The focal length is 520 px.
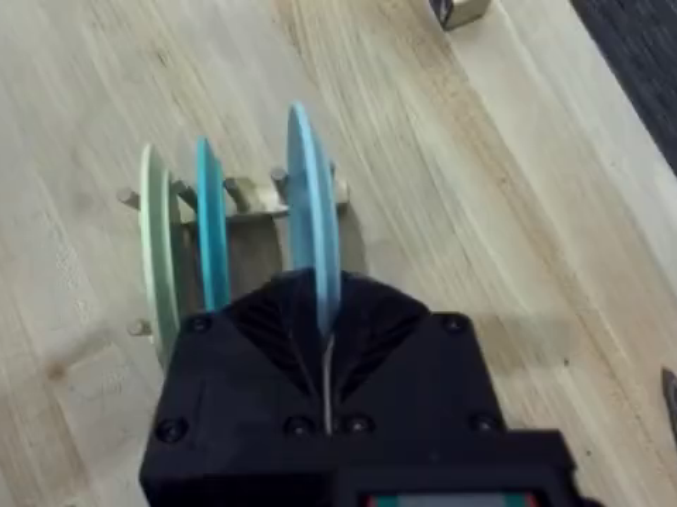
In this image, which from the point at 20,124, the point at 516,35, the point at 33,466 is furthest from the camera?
the point at 516,35

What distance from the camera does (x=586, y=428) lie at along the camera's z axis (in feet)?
1.041

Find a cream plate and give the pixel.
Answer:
(157, 245)

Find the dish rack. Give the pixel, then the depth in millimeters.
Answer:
[248, 199], 311 millimeters

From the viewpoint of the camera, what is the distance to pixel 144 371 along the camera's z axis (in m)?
0.309

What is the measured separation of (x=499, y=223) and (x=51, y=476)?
31.2cm

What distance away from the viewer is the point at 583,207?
333 millimetres

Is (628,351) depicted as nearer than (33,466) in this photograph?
No

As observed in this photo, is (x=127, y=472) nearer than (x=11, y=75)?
Yes

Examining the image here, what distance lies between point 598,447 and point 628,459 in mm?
19

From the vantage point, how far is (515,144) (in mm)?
335

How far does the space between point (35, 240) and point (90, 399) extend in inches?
4.11

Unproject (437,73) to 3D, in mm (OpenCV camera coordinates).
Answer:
(65, -118, 338)

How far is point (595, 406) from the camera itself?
1.047 ft

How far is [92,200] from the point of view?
1.047ft

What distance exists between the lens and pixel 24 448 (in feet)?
0.989

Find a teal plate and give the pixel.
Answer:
(206,211)

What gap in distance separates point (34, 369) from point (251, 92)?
218 mm

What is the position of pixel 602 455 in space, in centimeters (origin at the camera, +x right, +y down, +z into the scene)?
(15.8, 12.2, 31.6)

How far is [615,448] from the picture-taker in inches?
12.48

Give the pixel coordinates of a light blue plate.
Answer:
(309,199)
